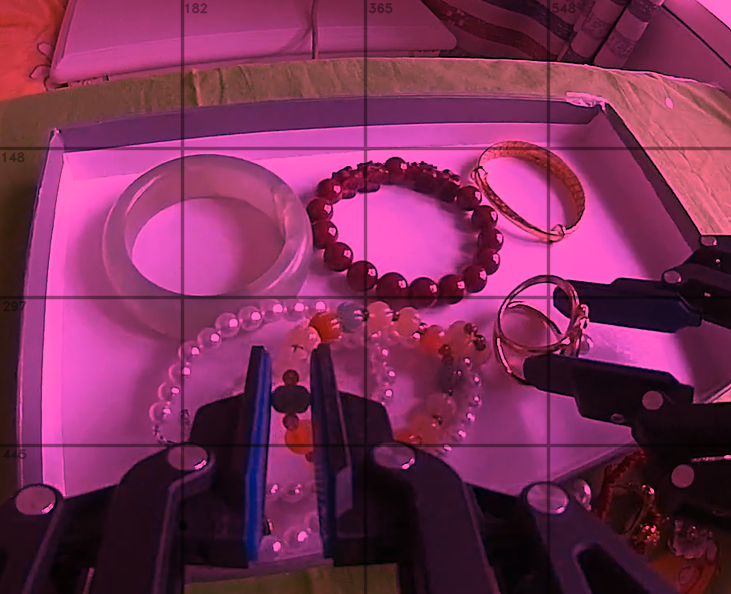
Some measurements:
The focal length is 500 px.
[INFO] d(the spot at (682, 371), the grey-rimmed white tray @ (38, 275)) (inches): 10.9
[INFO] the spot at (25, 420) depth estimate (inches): 4.5
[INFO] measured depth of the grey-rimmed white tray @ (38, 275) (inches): 5.6
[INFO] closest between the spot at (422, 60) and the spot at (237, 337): spot at (237, 337)
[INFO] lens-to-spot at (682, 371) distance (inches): 8.1
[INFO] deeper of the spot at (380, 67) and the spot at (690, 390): spot at (380, 67)
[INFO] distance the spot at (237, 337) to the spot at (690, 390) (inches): 5.9
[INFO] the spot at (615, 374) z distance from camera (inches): 5.8
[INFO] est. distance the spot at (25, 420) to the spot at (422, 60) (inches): 11.4
